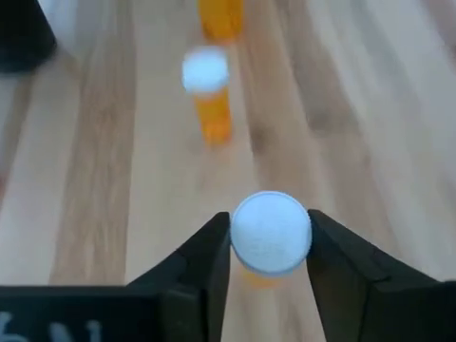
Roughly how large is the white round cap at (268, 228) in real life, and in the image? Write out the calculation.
Real span ≈ 2.6 cm
Edge pixels: (250, 195), (291, 271)
Span in the image = √((291 − 250)² + (271 − 195)²) = 86 px
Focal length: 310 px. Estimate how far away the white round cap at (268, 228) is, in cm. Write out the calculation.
Distance from the camera = focal length × real span / span in the image = 310 × 2.6 / 86 = 9.4 cm
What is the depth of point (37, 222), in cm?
20.4
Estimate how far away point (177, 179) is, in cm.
21.3
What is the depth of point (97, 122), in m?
0.243
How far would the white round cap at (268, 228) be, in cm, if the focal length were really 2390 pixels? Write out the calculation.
Distance from the camera = focal length × real span / span in the image = 2390 × 2.6 / 86 = 72.3 cm
